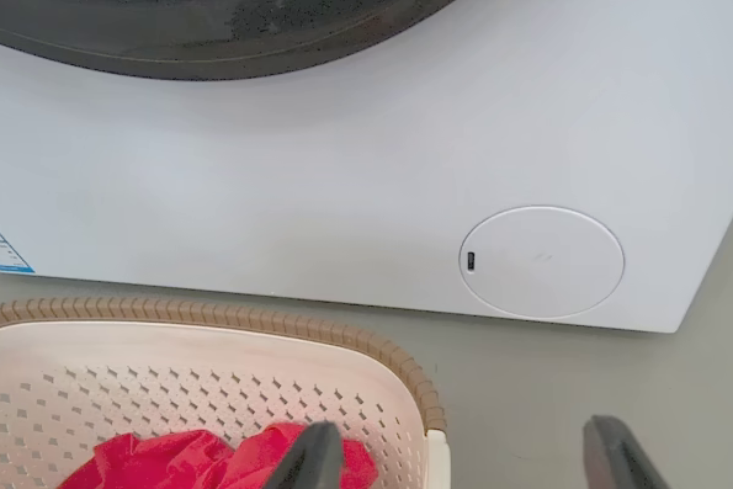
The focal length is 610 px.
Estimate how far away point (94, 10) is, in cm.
27.4
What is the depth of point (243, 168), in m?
0.356
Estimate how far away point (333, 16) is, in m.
0.261
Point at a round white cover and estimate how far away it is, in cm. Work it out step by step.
Location: (541, 264)
Endpoints: (458, 254), (623, 271)
Apparent span = sqrt((623 - 458)**2 + (271 - 254)**2) = 166 px
Actual span ~ 10.7 cm
Distance from the camera = focal length * actual span / apparent span = 610 * 10.7 / 166 = 39.3 cm
